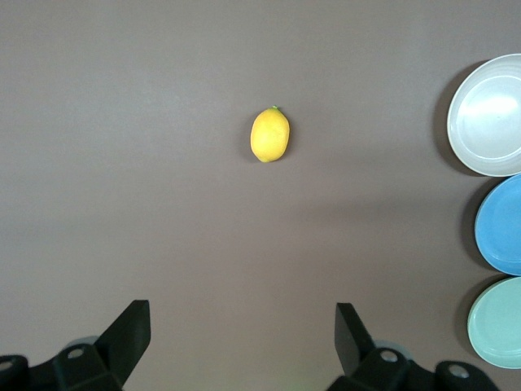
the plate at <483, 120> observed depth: 53.3 centimeters
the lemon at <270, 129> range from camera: 50.2 centimeters
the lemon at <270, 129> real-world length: 8.7 centimeters
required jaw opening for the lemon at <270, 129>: 6.1 centimeters
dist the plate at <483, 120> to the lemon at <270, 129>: 36.6 centimeters
